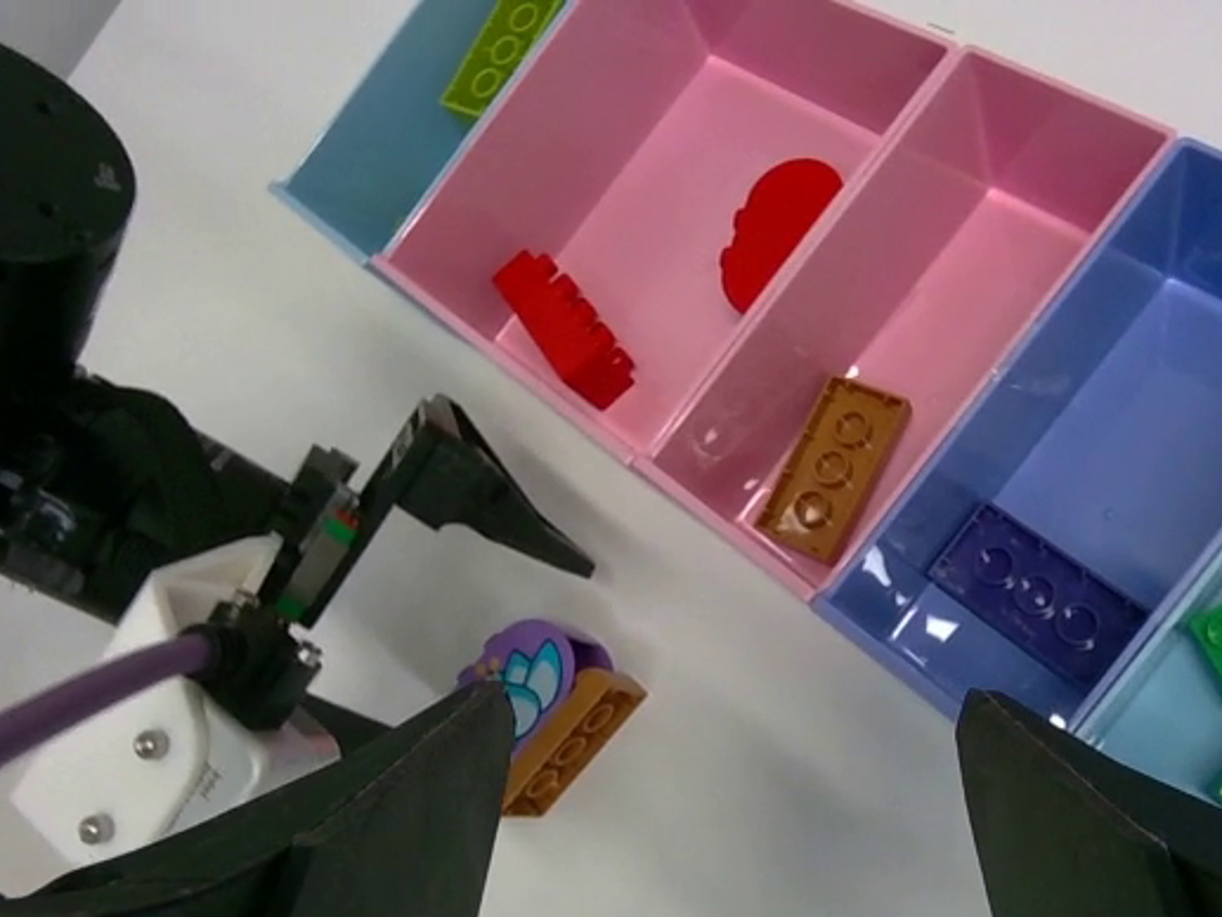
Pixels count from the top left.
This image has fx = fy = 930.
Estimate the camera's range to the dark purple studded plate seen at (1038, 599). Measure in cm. The depth is 29.8 centimetres.
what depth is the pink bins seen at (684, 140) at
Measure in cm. Looks like 39.9 centimetres.
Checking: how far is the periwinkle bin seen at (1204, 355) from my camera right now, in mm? 303 millimetres or so.
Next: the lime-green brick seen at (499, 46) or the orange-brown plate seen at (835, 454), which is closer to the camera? The orange-brown plate is in front.
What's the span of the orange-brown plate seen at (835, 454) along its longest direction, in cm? Looks like 6.4 centimetres.
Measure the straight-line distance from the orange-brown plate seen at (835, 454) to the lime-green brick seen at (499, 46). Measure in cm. ~23.1 centimetres
